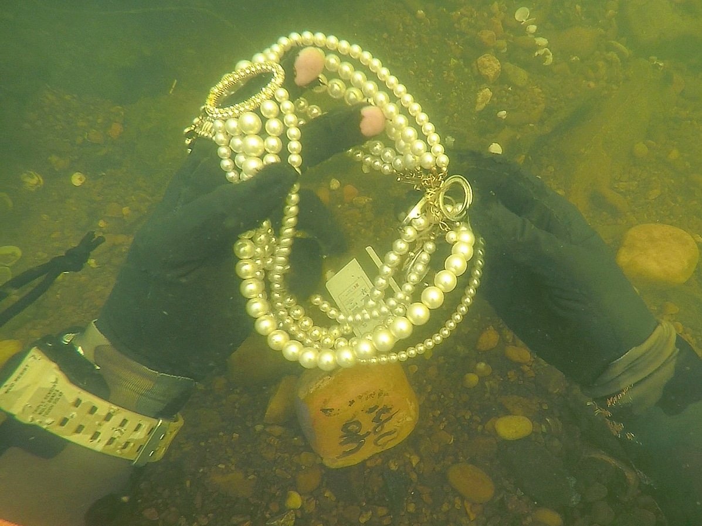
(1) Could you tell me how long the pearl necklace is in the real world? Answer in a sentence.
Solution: Lengthwise, the pearl necklace comes in at around 21.1cm.
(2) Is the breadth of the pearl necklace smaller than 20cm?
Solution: Yes.
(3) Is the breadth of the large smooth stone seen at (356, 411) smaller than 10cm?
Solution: Yes.
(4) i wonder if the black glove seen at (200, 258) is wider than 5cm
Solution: Yes.
